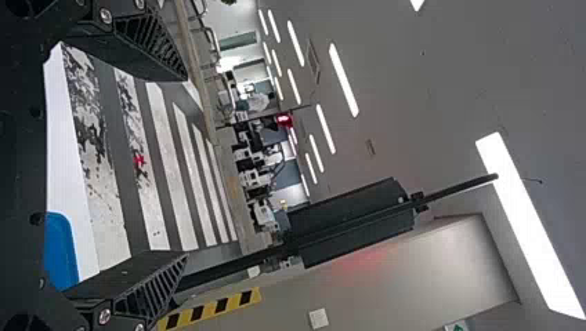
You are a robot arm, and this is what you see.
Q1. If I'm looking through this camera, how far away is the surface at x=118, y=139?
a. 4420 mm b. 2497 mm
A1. b

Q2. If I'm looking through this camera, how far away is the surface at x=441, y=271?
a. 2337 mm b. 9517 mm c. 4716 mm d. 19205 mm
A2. a

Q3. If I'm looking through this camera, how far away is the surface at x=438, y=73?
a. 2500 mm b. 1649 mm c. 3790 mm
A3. a

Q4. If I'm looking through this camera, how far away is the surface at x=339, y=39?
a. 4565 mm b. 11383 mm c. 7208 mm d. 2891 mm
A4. a

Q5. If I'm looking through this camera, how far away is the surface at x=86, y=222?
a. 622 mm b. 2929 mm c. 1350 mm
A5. a

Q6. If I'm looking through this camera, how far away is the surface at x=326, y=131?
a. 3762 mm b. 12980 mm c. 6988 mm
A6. c

